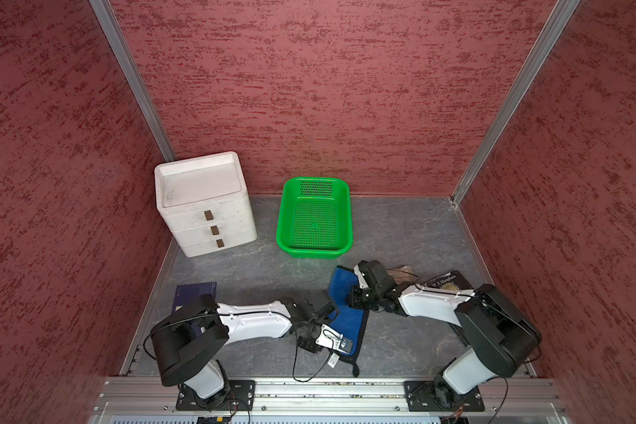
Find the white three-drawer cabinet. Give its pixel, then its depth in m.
(204, 200), 0.880 m
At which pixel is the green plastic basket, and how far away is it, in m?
(315, 215), 1.152 m
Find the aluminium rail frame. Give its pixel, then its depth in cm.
(521, 417), 77.0 cm
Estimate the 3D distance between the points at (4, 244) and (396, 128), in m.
1.075
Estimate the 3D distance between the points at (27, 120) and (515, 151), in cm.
128.8
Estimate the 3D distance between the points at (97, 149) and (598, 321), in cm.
130.5
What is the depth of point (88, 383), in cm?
71.8
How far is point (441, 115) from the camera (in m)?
0.976
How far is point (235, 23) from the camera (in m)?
0.760
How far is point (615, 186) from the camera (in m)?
0.622
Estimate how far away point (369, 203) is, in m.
1.216
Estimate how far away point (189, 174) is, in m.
0.958
